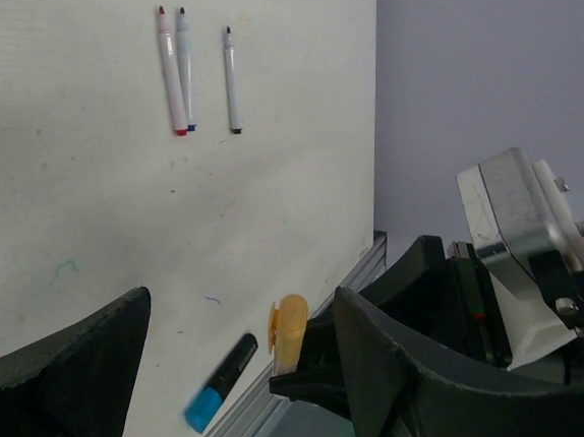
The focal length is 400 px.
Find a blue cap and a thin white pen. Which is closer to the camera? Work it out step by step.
Blue cap: pixel (202, 409), depth ~ 36.1 cm
Thin white pen: pixel (182, 24), depth ~ 28.9 cm
Compare the depths: 28.9 < 36.1
Answer: thin white pen
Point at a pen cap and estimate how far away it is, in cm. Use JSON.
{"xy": [286, 327], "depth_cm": 19.3}
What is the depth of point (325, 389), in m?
0.213
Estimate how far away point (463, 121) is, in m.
0.642
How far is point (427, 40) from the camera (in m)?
0.626
